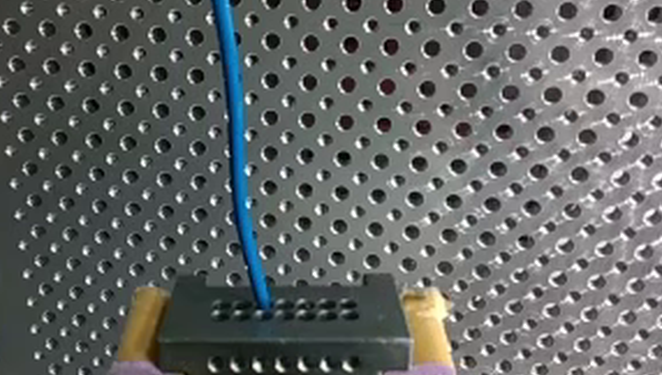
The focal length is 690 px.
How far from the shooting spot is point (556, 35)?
1.134 ft

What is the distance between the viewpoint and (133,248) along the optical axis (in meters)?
0.41

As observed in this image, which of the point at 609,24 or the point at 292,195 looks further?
the point at 292,195

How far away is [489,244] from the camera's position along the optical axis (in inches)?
15.27

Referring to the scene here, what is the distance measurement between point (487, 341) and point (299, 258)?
0.12 metres

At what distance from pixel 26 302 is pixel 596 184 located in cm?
34.1

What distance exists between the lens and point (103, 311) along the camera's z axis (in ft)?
1.39

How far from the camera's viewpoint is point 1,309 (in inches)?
16.95

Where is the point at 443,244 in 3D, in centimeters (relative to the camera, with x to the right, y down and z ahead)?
(6.2, 3.1, 38.9)

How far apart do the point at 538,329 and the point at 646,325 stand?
0.06 m

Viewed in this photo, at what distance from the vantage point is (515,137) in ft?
1.20

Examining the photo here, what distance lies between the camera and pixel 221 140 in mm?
377

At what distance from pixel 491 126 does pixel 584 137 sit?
0.05 meters

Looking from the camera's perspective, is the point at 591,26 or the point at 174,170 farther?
the point at 174,170

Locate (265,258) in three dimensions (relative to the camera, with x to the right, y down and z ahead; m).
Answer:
(-0.038, 0.041, 0.402)

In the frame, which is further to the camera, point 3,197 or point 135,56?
point 3,197

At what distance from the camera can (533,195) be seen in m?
0.38
